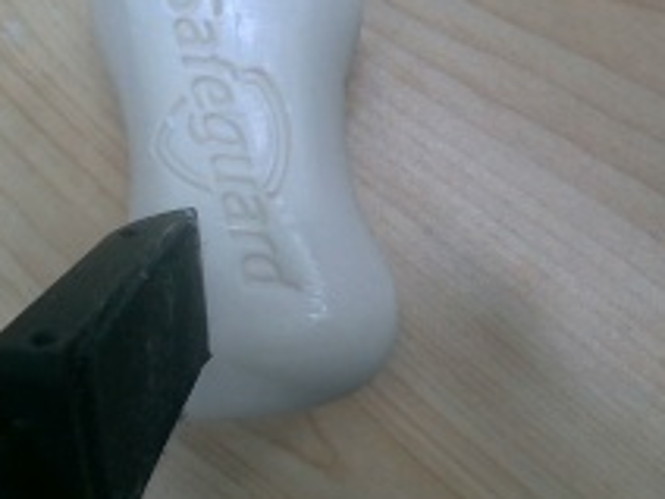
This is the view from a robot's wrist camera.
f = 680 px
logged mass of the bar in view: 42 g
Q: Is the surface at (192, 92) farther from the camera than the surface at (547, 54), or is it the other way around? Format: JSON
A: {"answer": "surface at (547, 54)"}
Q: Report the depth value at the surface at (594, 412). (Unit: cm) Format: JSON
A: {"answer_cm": 13.9}
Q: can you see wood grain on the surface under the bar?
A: Yes, the surface has visible wood grain.
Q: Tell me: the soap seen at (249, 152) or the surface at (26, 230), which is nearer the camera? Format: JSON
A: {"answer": "soap seen at (249, 152)"}
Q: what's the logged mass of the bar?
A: 42 g
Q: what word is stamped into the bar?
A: Safeguard
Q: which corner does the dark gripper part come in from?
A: It comes in from the lower left corner.
